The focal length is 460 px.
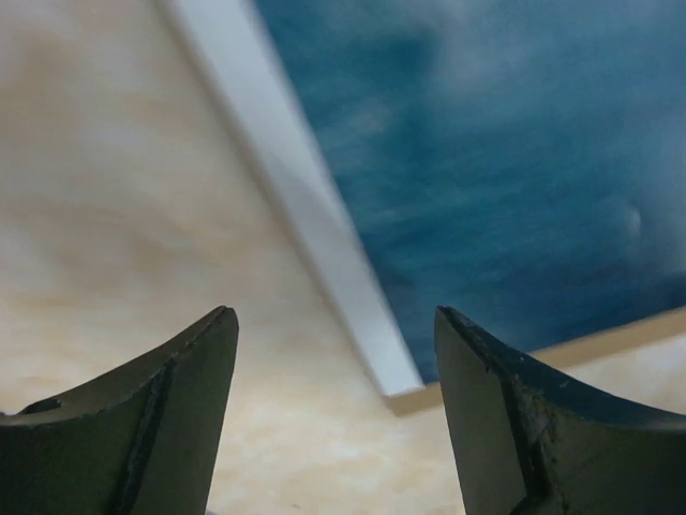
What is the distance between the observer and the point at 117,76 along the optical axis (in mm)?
122

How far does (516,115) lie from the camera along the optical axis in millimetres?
135

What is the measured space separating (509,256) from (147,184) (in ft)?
0.405

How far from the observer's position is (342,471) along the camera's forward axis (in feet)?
0.792

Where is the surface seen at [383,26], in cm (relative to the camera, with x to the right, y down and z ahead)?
(1.0, -5.9, 11.9)

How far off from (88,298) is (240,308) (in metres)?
0.054

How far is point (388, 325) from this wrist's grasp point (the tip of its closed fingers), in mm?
38

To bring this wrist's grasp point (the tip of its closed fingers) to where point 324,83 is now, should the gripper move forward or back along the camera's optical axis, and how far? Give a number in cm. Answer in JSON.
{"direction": "back", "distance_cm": 2.3}

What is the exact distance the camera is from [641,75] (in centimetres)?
13.0

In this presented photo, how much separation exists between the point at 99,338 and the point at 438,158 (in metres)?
0.142

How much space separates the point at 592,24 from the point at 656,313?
123 millimetres

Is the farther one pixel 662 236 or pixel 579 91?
pixel 662 236

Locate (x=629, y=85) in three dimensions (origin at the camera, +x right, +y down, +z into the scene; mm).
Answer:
(81, -49, 131)

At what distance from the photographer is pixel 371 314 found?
0.178 meters

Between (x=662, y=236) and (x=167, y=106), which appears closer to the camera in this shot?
(x=167, y=106)

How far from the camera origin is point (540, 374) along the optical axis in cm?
9.2

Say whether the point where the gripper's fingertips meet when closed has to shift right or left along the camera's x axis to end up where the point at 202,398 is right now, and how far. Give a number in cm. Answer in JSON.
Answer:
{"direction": "left", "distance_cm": 3.1}

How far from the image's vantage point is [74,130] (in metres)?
0.129

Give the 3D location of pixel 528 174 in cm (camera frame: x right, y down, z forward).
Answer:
(5.8, -2.6, 14.6)

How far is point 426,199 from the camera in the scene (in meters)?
0.149

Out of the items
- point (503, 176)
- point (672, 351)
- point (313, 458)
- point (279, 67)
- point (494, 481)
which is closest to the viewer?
point (494, 481)

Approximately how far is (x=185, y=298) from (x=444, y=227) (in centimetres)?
9.5

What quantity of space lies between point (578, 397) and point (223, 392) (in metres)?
0.092

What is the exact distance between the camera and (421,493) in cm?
25.9

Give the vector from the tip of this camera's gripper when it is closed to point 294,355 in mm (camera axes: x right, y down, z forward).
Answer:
(-18, 21, 39)

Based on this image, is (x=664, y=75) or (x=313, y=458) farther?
(x=313, y=458)

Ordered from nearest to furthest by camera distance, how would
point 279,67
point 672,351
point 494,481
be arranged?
point 494,481 → point 279,67 → point 672,351
